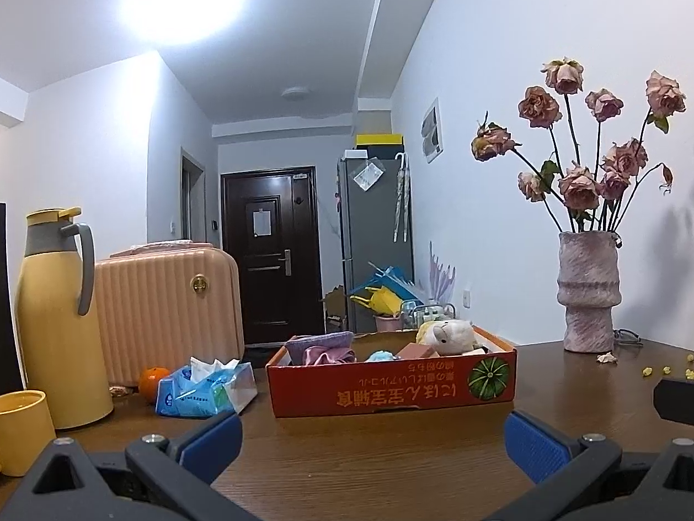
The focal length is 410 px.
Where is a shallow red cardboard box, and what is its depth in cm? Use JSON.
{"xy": [394, 388], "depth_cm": 51.4}
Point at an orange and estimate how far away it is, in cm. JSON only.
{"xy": [152, 381], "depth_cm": 56.0}
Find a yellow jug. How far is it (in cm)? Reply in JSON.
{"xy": [60, 325], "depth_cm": 43.4}
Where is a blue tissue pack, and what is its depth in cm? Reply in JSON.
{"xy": [206, 388], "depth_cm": 52.2}
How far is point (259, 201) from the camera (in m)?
4.69
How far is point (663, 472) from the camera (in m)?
0.07
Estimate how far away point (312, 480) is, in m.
0.36
